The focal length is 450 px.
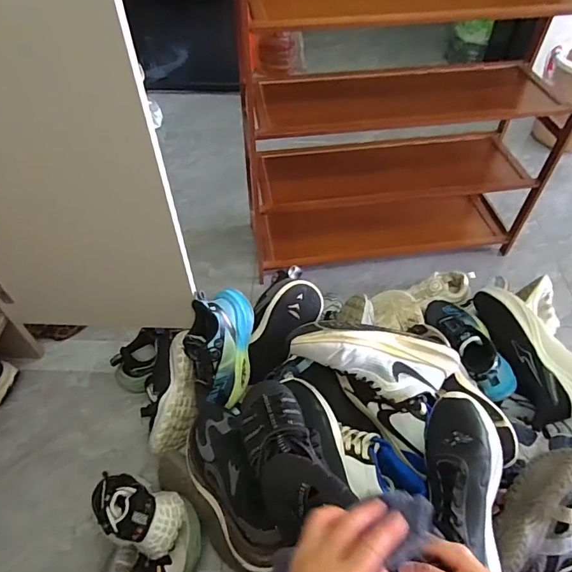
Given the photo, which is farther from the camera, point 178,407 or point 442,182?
point 442,182

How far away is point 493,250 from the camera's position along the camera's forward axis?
122.3cm

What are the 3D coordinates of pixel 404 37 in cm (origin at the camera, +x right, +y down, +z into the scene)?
(48.3, -100.5, 183.4)

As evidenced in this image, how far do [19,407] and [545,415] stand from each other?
0.992 m

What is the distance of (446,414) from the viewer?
64.1 cm

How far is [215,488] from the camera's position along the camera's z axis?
66.9cm

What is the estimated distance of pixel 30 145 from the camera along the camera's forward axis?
70.2cm

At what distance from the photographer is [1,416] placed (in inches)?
34.50

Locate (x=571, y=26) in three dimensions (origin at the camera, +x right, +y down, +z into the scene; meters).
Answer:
(0.858, -0.779, 1.358)

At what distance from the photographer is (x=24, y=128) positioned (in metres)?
0.695

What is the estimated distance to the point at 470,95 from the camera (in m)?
1.014

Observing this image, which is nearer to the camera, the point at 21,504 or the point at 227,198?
the point at 21,504

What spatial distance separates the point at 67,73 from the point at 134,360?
0.522m

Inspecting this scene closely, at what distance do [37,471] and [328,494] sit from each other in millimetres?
658

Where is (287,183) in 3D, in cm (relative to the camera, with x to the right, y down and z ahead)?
(0.5, -25.7, 113.0)

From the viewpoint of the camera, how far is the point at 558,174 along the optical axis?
4.894ft

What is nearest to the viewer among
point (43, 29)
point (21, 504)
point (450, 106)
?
point (43, 29)

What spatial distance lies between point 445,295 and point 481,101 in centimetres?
44.1

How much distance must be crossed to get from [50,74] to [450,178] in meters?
0.902

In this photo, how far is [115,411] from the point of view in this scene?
90.4 cm

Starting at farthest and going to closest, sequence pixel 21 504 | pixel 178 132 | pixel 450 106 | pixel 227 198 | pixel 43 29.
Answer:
pixel 178 132 > pixel 227 198 > pixel 450 106 > pixel 21 504 > pixel 43 29

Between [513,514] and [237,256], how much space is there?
0.814 metres
